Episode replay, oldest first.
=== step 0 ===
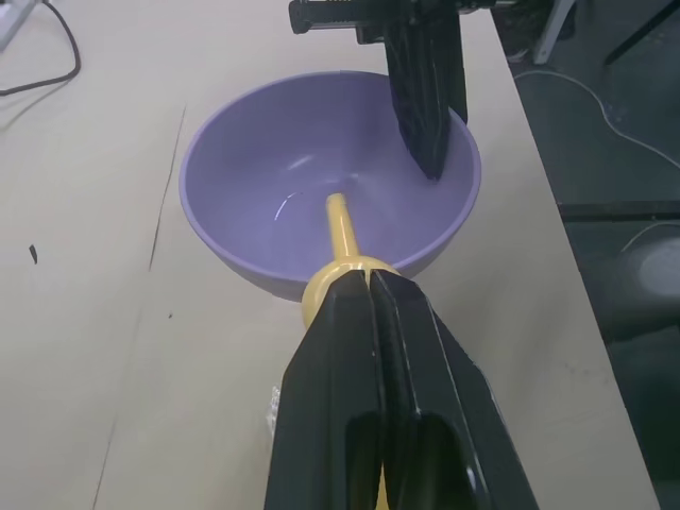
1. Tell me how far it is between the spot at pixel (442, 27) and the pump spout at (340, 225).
11.3cm.
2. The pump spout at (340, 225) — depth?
13.7cm.
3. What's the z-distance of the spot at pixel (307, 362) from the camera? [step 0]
6.7cm.
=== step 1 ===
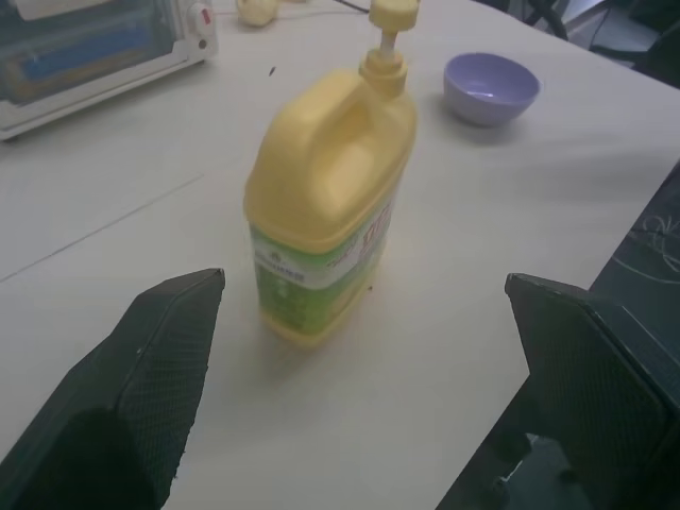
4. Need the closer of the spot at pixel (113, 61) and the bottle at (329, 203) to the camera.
The bottle at (329, 203).
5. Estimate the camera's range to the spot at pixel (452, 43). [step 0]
18.9cm.
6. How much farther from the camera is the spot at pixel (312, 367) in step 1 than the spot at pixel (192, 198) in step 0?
12.4cm.
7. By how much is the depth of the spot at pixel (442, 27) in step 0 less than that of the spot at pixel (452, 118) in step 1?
32.2cm.
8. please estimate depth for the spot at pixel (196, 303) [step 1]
8.2cm.
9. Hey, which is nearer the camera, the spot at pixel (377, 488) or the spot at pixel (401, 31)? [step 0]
The spot at pixel (377, 488).
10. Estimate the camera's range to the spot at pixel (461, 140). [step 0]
18.9cm.
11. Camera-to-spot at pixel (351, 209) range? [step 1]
19.7cm.
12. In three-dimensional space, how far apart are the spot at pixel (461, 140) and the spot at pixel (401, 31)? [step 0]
5.6cm.
